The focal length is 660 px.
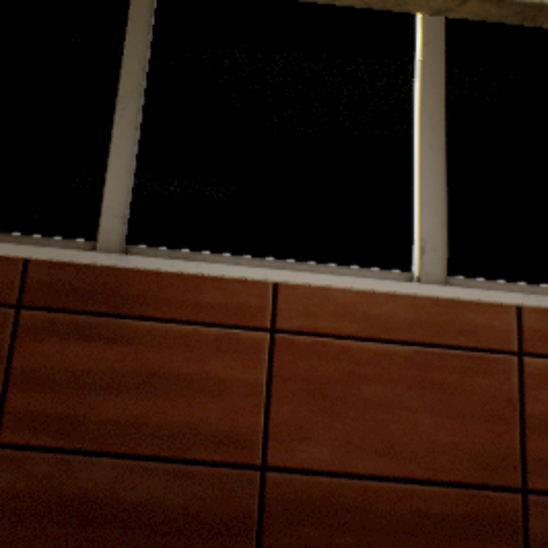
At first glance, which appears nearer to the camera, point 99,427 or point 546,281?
point 99,427

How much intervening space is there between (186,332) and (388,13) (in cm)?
178

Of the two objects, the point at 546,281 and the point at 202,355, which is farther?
the point at 546,281

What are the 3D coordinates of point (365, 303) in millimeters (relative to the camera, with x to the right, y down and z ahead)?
(358, 95, 2782)

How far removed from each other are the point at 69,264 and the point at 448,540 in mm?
1768

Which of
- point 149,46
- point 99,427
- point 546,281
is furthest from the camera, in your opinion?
point 546,281

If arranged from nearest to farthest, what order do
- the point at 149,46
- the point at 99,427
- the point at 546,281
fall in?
the point at 99,427 → the point at 149,46 → the point at 546,281

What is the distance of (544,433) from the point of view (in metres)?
2.85

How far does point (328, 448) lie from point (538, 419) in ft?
2.77

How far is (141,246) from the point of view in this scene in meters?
2.82

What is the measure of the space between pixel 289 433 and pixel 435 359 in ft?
2.14

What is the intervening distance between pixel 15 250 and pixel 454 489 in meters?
1.90

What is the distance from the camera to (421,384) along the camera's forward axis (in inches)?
110

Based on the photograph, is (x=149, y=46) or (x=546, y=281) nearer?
(x=149, y=46)

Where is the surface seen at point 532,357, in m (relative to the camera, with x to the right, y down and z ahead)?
(1.02, 0.30, 2.87)

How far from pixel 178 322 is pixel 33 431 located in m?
0.66

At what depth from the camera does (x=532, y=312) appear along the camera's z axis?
2.88 meters

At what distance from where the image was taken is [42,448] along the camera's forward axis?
2571mm

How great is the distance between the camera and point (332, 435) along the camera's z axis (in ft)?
8.96

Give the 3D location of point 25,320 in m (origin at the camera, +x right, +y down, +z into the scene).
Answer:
(-0.97, 0.17, 2.58)

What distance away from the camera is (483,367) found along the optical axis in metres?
2.84

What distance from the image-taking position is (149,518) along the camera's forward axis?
262 cm

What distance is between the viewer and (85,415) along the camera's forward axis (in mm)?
2600
